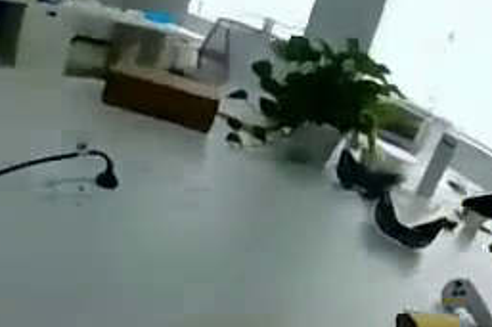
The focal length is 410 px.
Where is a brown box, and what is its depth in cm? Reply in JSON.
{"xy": [144, 90], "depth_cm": 102.7}
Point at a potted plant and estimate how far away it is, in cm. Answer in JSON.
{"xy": [326, 96], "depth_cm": 103.6}
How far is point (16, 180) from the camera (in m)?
0.568
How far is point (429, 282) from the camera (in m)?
0.653
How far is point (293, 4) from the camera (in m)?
3.430
